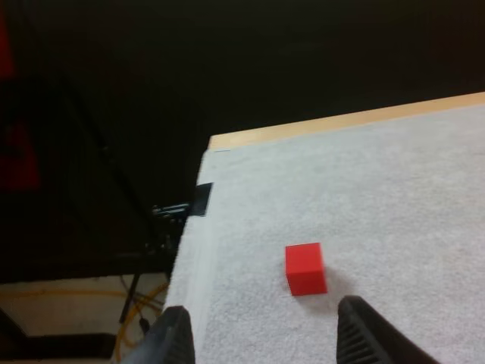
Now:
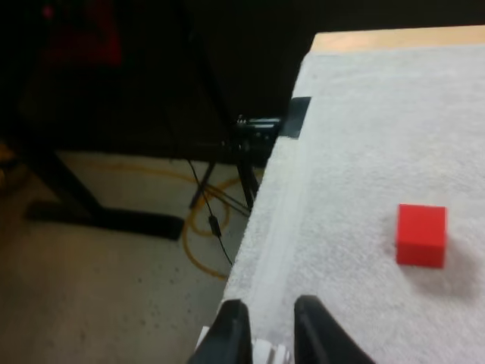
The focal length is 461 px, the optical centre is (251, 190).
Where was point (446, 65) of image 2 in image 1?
[313, 146]
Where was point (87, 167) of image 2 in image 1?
[9, 299]
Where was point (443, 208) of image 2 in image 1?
[318, 243]
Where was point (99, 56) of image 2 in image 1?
[19, 184]
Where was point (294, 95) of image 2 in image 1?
[198, 183]
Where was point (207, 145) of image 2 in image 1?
[133, 256]
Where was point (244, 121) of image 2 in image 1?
[158, 209]
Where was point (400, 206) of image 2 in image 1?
[286, 248]
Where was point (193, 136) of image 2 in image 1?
[118, 250]
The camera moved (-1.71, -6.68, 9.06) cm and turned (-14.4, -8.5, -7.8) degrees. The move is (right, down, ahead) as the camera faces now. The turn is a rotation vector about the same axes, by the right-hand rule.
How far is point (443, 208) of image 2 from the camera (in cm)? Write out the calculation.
In image 1: (318, 243)
Lens distortion: small
Corrected for the turn = (318, 243) rotated by (14.4, 8.5, 7.8) degrees = (390, 140)
Shift in y = 140 - 208 = -68 px
Pixels from centre = 140 - 190 = -50 px
Depth = (focal length · move down - pixels from centre · move ahead) / shift = (461 · (-6.68) - (-50) · 9.06) / (-68) = (-3079.48 - (-453)) / (-68) = -2626.48 / (-68) = 38.6 cm
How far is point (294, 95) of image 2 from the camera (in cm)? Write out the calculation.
In image 1: (198, 183)
Lens distortion: small
Corrected for the turn = (198, 183) rotated by (14.4, 8.5, 7.8) degrees = (276, 62)
Shift in y = 62 - 95 = -33 px
Pixels from centre = 62 - 190 = -128 px
Depth = (focal length · move down - pixels from centre · move ahead) / shift = (461 · (-6.68) - (-128) · 9.06) / (-33) = (-3079.48 - (-1159.68)) / (-33) = -1919.8 / (-33) = 58.2 cm
